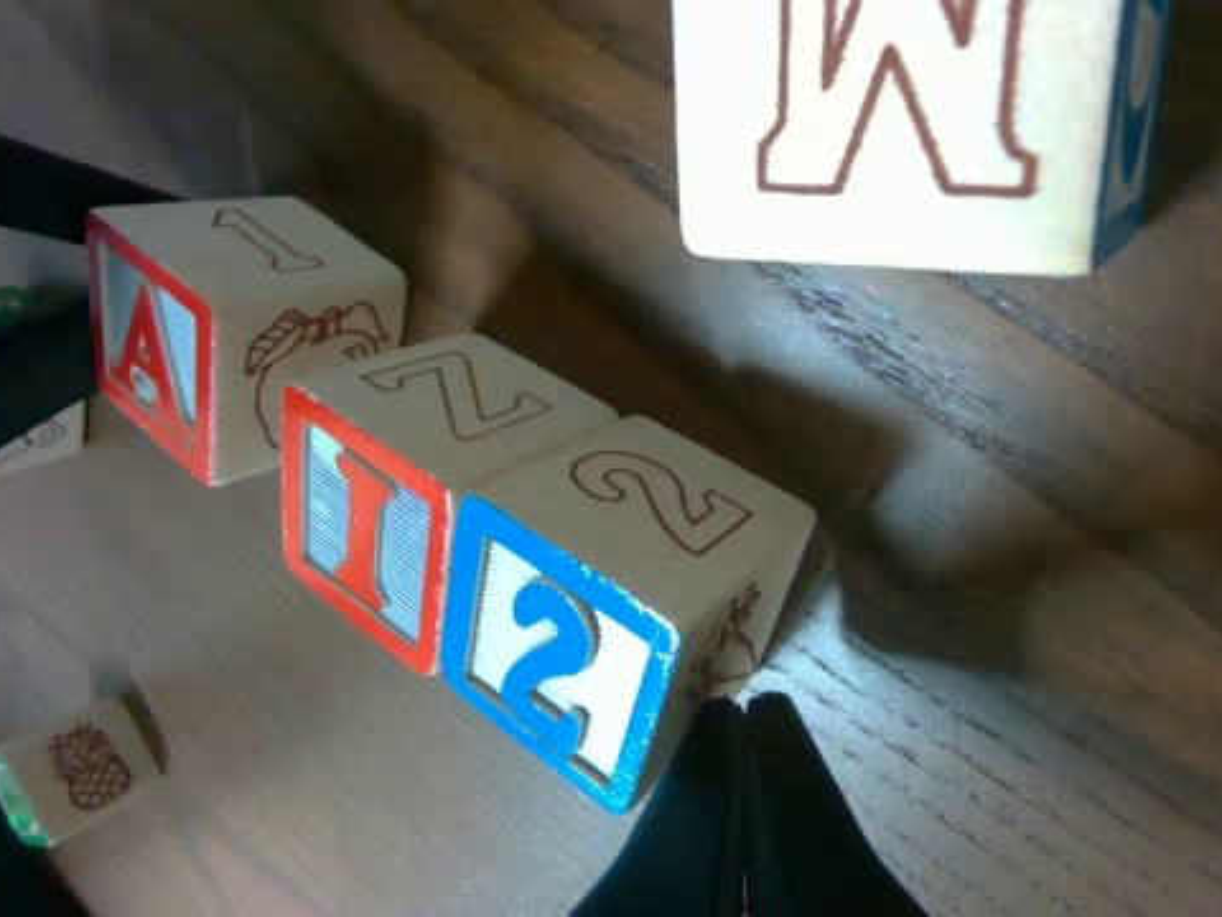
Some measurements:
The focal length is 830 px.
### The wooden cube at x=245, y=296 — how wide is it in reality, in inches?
1.7 inches

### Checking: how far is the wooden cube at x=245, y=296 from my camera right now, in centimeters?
10.6 centimeters

